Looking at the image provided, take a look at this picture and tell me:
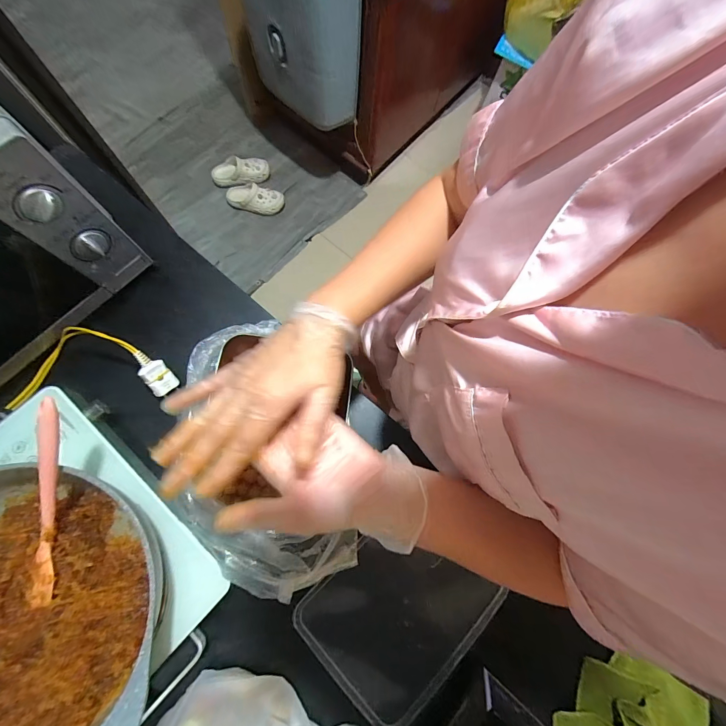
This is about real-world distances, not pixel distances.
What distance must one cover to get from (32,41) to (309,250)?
1661 mm

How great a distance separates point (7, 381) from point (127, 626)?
38.1 cm

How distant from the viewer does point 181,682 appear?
399 mm

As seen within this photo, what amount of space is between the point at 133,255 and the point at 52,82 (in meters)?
0.408

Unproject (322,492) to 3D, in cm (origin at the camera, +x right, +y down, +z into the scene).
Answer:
(-3.0, 9.6, 24.8)

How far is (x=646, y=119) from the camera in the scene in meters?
0.152

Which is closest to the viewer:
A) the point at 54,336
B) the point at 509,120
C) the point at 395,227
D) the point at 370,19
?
the point at 509,120

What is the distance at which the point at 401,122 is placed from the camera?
1472mm

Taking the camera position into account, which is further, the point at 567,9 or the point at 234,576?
the point at 567,9

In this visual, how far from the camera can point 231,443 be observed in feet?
0.829

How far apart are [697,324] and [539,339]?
0.065 m

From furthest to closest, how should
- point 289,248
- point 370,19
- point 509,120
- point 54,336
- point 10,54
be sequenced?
point 289,248 → point 370,19 → point 10,54 → point 54,336 → point 509,120

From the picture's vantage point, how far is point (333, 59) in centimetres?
106.3

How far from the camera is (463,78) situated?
164.6 centimetres

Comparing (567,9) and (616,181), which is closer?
(616,181)

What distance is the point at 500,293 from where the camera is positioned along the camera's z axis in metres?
0.218

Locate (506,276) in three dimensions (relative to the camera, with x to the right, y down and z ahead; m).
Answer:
(0.092, -0.055, 0.214)

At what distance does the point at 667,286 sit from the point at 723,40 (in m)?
0.097

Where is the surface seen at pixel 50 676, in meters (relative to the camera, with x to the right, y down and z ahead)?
(-0.302, 0.304, 0.324)

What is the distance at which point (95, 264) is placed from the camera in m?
0.465

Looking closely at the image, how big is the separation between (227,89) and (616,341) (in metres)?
2.103

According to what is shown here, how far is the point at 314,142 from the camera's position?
60.74 inches

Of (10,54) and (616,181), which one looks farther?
(10,54)
